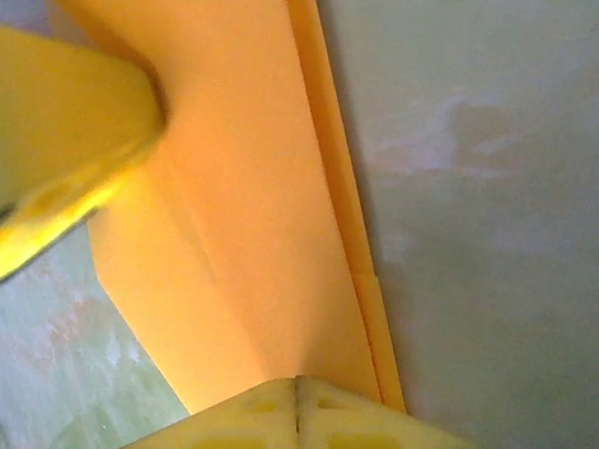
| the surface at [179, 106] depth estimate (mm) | 99 |
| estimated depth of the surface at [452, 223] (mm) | 67 |
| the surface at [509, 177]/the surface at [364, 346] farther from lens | surface at [364, 346] |
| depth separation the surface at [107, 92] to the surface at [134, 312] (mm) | 42 |
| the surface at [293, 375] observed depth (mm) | 95 |
